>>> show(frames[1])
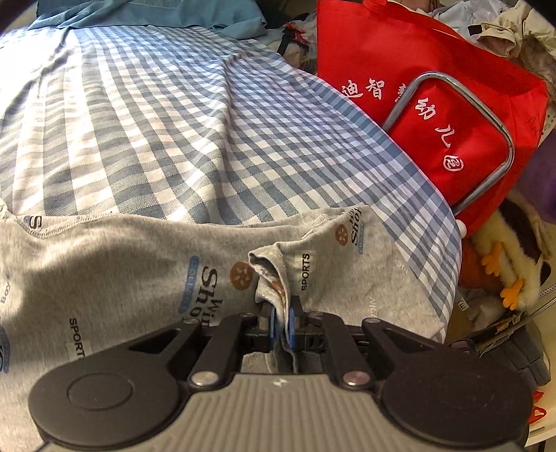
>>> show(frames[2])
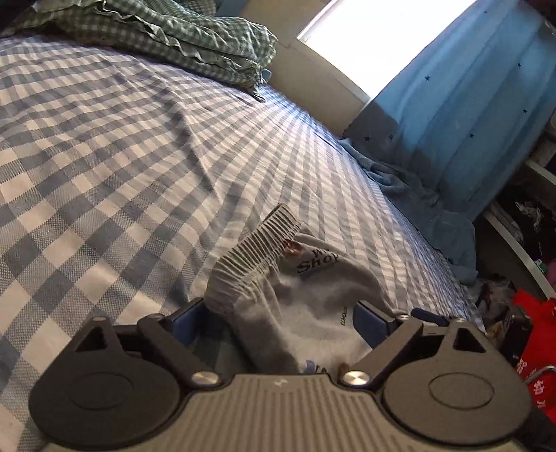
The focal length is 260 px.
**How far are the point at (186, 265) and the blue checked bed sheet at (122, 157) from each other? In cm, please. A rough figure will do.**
They're about 12 cm apart.

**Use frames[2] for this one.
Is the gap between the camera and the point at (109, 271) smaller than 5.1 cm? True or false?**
False

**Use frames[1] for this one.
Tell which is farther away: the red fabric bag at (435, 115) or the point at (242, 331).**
The farther one is the red fabric bag at (435, 115).

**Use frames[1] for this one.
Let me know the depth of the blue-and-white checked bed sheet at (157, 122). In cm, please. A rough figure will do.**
23 cm.

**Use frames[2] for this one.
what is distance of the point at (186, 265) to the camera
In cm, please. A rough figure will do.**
16 cm from the camera.

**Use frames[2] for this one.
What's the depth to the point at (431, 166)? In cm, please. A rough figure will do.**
That's 125 cm.

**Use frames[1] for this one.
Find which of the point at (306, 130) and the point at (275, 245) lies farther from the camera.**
The point at (306, 130) is more distant.

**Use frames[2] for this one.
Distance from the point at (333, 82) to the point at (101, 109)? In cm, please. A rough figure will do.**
Looks like 117 cm.

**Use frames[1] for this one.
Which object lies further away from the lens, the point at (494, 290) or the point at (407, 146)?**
The farther one is the point at (494, 290).

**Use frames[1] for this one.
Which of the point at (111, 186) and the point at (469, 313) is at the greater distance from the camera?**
The point at (469, 313) is farther.

